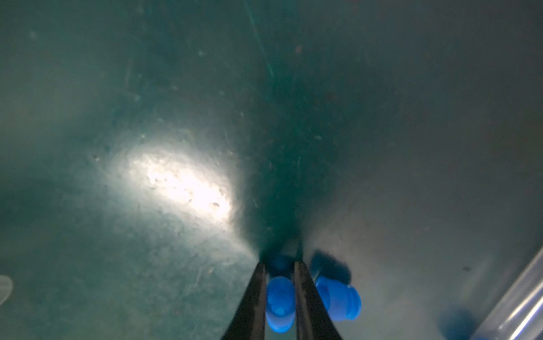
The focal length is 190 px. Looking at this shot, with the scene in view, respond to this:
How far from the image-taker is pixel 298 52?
63 mm

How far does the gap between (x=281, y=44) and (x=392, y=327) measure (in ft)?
0.488

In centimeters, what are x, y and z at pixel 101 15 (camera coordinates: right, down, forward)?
(-5.6, -4.4, 6.0)

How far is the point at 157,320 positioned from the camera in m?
0.110

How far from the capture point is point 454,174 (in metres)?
0.078

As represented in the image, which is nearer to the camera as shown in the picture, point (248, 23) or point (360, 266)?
point (248, 23)

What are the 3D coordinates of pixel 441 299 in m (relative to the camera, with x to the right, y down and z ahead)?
(0.088, 0.067, 0.102)

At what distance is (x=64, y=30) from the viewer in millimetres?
61

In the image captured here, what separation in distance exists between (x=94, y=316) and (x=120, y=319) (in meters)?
0.015

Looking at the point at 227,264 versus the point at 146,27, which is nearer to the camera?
the point at 146,27

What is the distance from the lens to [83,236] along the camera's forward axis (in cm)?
9.0

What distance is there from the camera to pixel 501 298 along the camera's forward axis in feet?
0.334

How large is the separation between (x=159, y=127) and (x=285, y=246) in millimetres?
72

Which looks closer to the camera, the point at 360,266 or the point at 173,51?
the point at 173,51

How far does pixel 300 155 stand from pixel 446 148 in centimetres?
5.6

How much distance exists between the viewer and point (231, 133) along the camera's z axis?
0.237 ft

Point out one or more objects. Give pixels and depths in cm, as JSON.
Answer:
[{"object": "blue stopper", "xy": [280, 300], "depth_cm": 7.9}]

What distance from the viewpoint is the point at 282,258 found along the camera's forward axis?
93 mm
